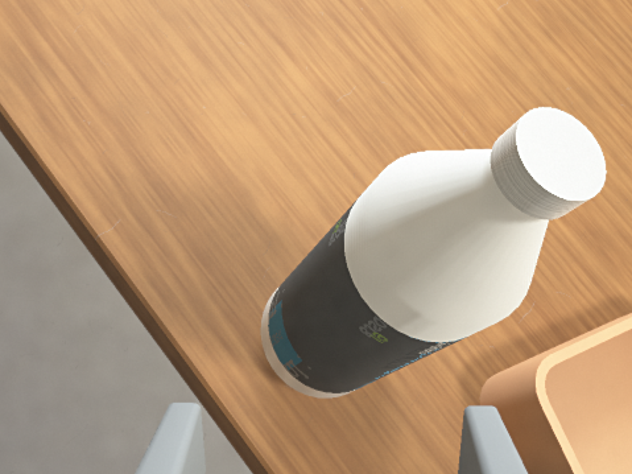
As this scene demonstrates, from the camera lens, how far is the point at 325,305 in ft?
0.879

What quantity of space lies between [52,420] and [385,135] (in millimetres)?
698

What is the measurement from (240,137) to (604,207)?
26.3cm

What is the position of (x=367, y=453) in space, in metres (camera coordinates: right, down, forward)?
(0.027, 0.111, 0.346)

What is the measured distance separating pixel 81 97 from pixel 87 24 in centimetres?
5.0

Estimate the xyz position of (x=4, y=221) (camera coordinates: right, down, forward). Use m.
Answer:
(-0.457, -0.024, 0.987)

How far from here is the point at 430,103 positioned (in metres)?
0.452

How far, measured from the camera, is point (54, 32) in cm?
37.8

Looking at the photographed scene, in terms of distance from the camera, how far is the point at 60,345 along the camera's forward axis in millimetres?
948

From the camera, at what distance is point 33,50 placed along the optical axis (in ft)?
1.211

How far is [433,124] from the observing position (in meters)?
0.446

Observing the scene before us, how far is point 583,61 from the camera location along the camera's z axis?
1.718ft

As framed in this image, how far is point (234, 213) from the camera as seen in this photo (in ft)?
1.221

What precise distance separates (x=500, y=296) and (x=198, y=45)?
0.267 m
